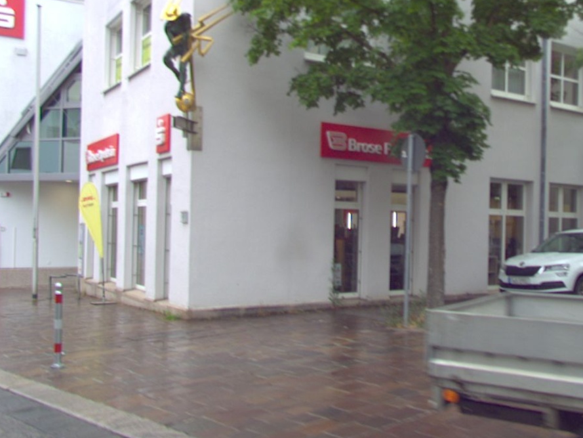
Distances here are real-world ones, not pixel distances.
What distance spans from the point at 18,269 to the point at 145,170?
9.01 metres

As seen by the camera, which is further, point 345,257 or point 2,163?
point 2,163

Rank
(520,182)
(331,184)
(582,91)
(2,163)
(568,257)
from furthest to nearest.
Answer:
(2,163), (582,91), (520,182), (568,257), (331,184)

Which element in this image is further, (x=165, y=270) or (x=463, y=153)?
(x=165, y=270)

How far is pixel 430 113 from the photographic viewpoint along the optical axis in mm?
9667

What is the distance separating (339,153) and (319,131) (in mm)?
549

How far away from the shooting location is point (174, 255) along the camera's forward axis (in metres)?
11.9

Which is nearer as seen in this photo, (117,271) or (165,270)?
(165,270)

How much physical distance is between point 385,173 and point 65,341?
41.8 ft

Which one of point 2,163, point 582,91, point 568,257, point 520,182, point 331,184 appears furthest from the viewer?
point 2,163

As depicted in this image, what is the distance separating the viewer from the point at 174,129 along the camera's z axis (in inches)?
475

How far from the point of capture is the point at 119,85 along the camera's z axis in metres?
16.4

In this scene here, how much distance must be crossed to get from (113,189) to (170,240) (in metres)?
3.67

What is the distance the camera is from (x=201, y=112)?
11.3 m

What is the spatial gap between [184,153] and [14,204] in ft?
36.9

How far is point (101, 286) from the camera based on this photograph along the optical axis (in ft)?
54.2

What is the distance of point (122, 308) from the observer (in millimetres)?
14515

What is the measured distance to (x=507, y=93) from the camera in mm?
15342

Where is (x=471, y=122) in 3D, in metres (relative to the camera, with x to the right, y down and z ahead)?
(2.74, -1.43, 9.70)

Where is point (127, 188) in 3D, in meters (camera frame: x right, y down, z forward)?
(-3.51, -0.64, 14.64)

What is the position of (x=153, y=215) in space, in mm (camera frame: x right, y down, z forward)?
(-2612, -69, 12942)

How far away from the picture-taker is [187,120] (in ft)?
37.8

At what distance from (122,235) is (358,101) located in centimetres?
646
